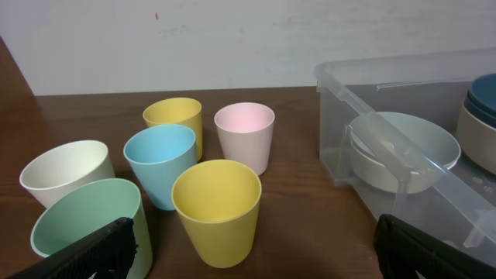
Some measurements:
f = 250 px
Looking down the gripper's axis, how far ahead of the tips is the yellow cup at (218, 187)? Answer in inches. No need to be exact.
5 inches
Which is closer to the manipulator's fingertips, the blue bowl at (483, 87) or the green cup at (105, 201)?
The green cup
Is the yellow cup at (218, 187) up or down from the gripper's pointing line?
Down
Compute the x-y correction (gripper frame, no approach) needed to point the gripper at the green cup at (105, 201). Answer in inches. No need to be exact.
Left 5 inches; down 3 inches
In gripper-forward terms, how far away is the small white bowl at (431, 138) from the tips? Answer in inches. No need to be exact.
8 inches
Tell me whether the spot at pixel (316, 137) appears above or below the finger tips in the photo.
Above
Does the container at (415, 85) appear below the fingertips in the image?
No
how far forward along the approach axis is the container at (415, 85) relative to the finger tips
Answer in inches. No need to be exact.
11 inches
